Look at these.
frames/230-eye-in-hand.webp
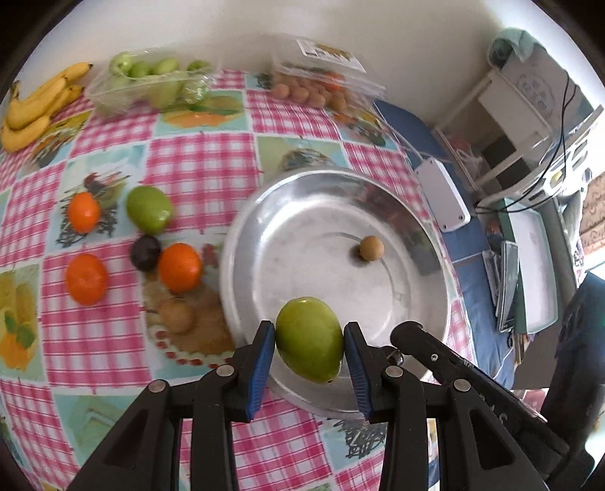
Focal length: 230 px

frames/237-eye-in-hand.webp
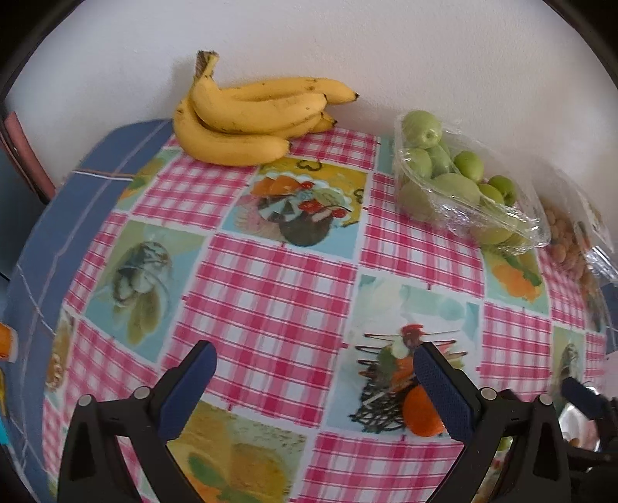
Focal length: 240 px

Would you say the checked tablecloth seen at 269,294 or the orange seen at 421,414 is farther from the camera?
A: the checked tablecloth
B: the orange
A
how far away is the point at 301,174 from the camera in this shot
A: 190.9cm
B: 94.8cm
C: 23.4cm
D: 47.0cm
C
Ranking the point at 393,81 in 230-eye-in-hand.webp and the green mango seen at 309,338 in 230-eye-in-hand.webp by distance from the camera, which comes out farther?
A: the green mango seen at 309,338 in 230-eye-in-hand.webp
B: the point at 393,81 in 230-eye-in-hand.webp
B
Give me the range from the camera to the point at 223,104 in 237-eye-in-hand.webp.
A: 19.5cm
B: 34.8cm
A
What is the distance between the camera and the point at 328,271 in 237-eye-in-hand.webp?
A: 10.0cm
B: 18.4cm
B
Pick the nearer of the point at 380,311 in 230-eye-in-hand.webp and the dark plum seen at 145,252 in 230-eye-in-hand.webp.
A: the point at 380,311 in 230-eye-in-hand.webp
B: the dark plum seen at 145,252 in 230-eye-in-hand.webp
B
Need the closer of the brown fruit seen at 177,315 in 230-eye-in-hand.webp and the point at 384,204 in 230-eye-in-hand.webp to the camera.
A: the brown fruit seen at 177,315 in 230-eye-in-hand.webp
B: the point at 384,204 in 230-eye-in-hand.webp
A
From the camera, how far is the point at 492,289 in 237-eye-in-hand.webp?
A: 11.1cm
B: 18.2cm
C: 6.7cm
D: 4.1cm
B
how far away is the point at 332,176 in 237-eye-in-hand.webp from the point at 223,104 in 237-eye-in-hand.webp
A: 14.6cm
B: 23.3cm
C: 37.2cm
A
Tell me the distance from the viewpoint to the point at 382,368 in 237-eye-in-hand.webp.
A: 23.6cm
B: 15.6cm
B
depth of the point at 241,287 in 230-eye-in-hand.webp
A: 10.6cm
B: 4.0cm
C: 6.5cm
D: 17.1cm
D
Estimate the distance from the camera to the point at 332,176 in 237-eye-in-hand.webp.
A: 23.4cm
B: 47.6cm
A
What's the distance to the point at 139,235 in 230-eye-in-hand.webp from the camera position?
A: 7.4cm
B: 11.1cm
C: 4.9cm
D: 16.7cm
D
